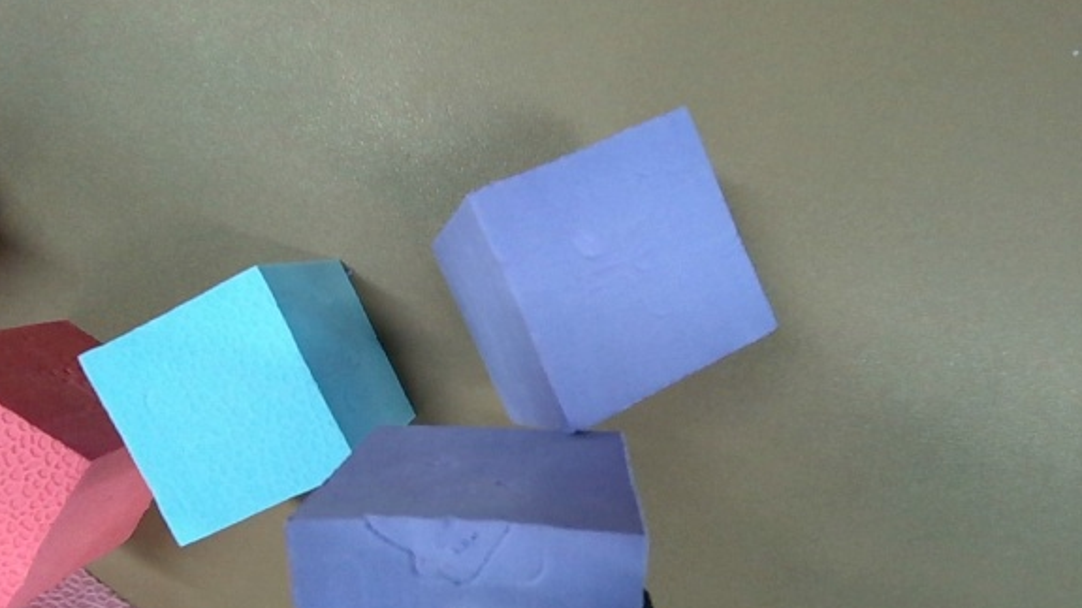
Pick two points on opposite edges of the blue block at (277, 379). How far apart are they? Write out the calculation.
Real size ≈ 8.0 cm
Opposite edges: (134, 454), (373, 330)
Apparent size = √((373 − 134)² + (454 − 330)²) = 269 px
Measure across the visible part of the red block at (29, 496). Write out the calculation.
Real size ≈ 8.2 cm
Opposite edges: (6, 330), (43, 589)
Apparent size = √((43 − 6)² + (589 − 330)²) = 262 px
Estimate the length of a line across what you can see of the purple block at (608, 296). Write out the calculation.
Real size ≈ 5.8 cm
Opposite edges: (553, 163), (649, 394)
Apparent size = √((649 − 553)² + (394 − 163)²) = 250 px
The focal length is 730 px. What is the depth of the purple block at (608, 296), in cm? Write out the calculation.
Distance from the camera = focal length × real size ÷ apparent size = 730 × 5.8 ÷ 250 = 16.9 cm
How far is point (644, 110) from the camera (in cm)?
23.0
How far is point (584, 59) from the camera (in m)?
0.229
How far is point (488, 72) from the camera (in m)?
0.232
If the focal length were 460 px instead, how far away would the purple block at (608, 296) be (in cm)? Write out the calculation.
Distance from the camera = focal length × real size ÷ apparent size = 460 × 5.8 ÷ 250 = 10.7 cm
